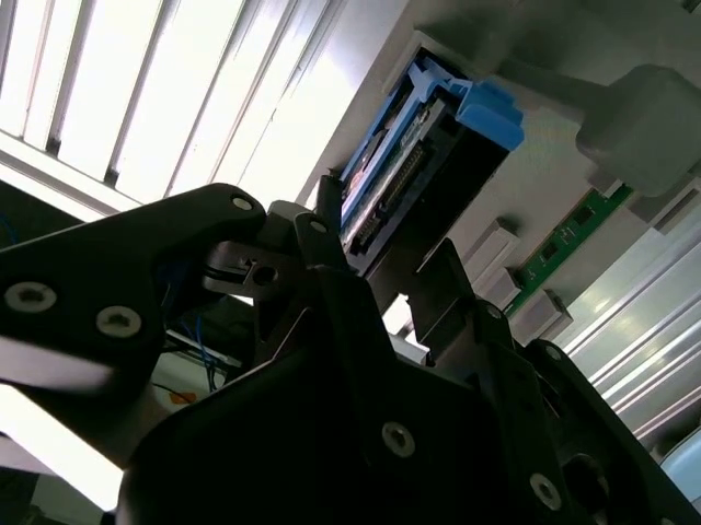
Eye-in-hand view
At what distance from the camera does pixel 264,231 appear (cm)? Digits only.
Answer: 11.2
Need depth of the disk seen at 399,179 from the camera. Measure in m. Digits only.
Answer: 0.120
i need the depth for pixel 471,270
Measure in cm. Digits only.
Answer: 29.2
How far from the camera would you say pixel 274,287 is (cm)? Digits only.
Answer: 10.9
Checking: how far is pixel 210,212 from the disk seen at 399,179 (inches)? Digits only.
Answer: 2.0
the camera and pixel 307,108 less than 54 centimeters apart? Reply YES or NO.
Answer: YES.
